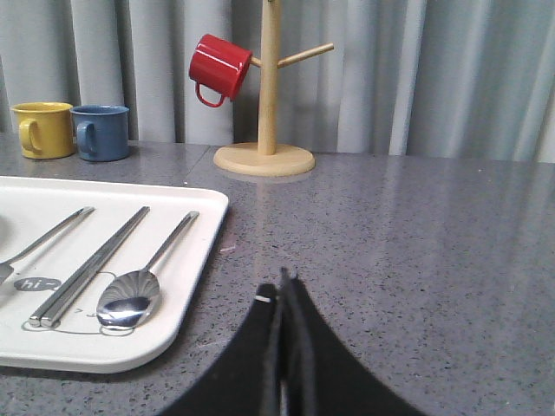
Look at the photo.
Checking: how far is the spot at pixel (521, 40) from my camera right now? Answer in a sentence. From the lens, the spot at pixel (521, 40) is about 64.6cm away.
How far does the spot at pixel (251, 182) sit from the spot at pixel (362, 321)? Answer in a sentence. The distance of the spot at pixel (362, 321) from the spot at pixel (251, 182) is about 28.9cm.
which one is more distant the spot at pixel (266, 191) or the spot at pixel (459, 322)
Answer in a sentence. Seen from the camera, of the spot at pixel (266, 191) and the spot at pixel (459, 322) the further one is the spot at pixel (266, 191).
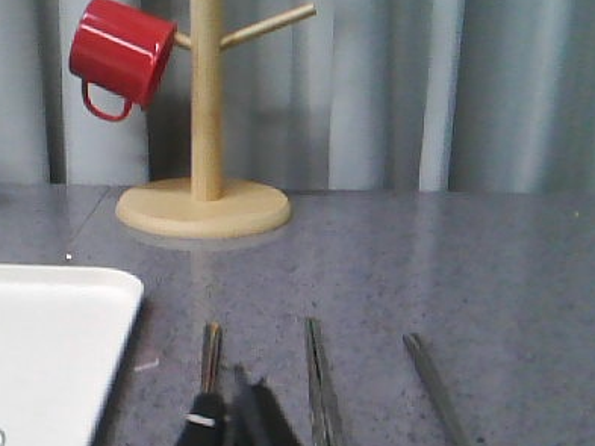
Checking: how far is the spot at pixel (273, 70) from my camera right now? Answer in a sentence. From the lens, the spot at pixel (273, 70) is about 69.4cm away.
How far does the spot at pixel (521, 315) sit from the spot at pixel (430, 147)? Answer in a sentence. The distance of the spot at pixel (430, 147) from the spot at pixel (521, 315) is about 28.3cm.
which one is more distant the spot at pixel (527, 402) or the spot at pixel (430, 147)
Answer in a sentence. Seen from the camera, of the spot at pixel (527, 402) and the spot at pixel (430, 147) the further one is the spot at pixel (430, 147).
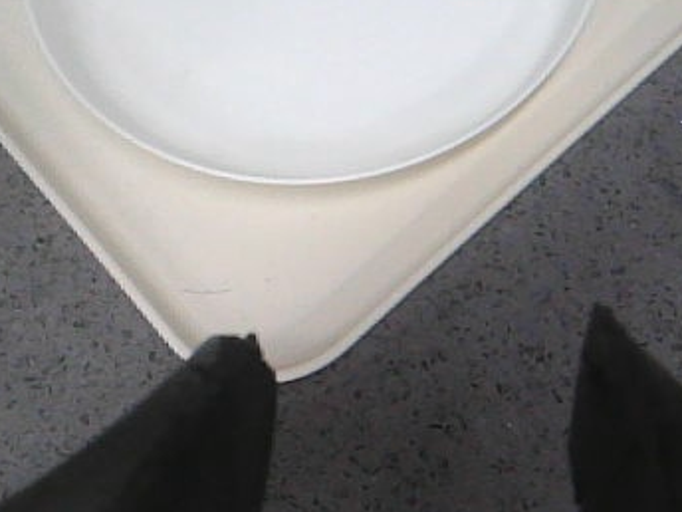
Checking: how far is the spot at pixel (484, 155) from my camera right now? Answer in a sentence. From the lens, the spot at pixel (484, 155) is about 28.9cm away.
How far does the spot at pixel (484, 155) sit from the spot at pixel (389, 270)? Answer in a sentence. The distance of the spot at pixel (389, 270) from the spot at pixel (484, 155) is about 4.6cm.
